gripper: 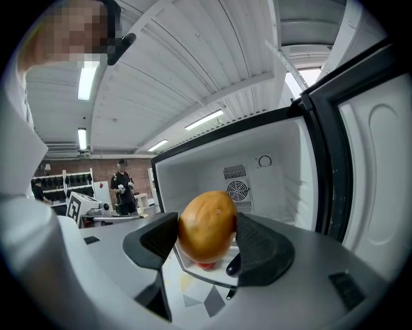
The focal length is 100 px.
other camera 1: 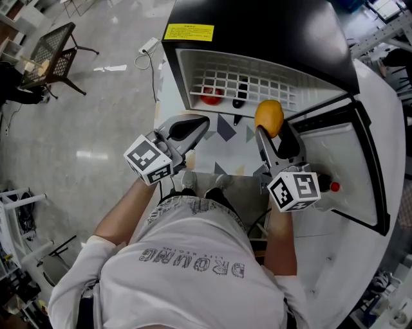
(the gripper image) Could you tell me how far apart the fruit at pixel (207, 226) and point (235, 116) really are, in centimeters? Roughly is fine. ~361 centimeters.
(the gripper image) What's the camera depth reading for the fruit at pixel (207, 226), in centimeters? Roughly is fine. ~8 centimeters.
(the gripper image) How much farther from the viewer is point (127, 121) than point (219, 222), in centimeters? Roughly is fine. ~192 centimeters.
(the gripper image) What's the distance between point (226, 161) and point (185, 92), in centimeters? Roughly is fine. ~208 centimeters.
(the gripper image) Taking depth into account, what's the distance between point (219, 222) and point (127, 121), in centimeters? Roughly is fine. ~307 centimeters.
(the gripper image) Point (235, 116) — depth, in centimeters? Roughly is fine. ~309 centimeters.
